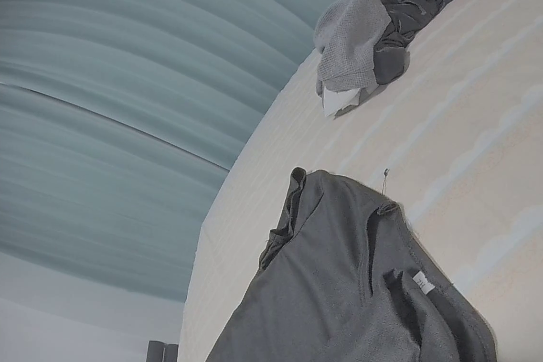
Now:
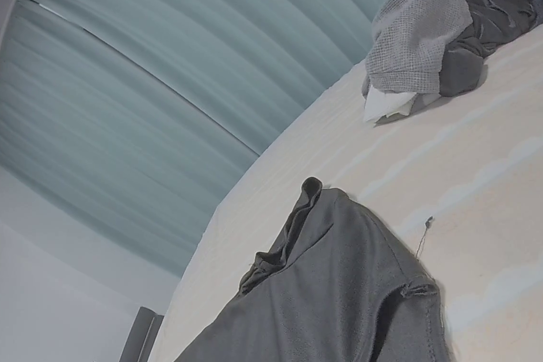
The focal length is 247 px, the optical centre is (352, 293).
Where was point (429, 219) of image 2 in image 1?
[385, 170]
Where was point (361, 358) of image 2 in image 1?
[364, 260]
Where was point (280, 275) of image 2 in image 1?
[291, 243]
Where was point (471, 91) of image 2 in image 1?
[399, 77]
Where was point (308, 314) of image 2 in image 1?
[322, 255]
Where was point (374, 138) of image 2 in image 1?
[337, 127]
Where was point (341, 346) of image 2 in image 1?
[349, 259]
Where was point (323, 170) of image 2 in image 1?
[302, 161]
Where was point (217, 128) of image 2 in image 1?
[183, 151]
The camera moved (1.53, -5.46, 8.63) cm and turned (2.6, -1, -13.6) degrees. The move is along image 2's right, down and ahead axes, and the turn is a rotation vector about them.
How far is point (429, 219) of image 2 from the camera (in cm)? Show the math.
Match in image 1: (385, 170)
Lens distortion: too large to triangulate
Estimated depth ≈ 15.7 cm
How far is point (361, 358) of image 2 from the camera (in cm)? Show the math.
Match in image 1: (364, 260)
Lens distortion: small
With the camera's turn undone = (364, 260) rotated by (-2.6, 1, 13.6) degrees = (374, 275)
Shift in y = 275 − 358 = -83 px
Pixels from centre = 275 − 293 = -18 px
Depth = (focal length × move down − pixels from centre × move ahead) ÷ shift = (247 × (-5.46) − (-18) × 8.63) ÷ (-83) = (-1348.62 − (-155.34)) ÷ (-83) = -1193.28 ÷ (-83) = 14.4 cm
